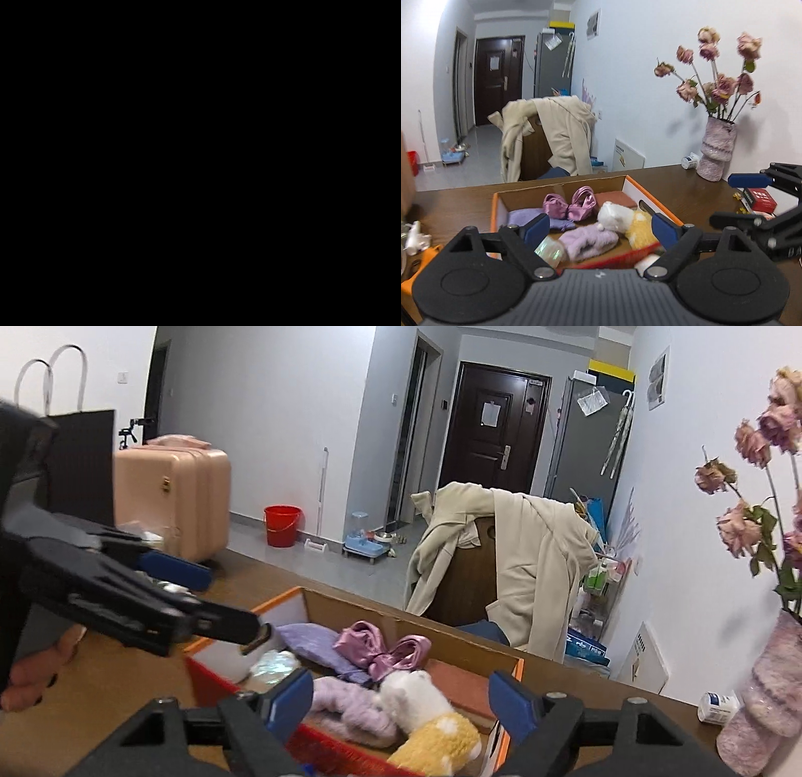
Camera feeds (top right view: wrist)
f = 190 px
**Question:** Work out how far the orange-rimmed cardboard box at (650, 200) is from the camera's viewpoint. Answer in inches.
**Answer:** 16.5 in

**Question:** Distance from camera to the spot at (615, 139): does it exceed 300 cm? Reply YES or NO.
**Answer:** NO

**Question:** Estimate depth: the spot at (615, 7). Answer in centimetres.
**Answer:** 134.5 cm

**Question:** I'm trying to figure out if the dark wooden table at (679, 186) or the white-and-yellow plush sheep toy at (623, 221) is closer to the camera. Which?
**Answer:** the white-and-yellow plush sheep toy

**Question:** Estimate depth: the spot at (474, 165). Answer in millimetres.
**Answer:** 2179 mm

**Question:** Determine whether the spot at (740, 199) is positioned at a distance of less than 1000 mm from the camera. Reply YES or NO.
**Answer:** YES

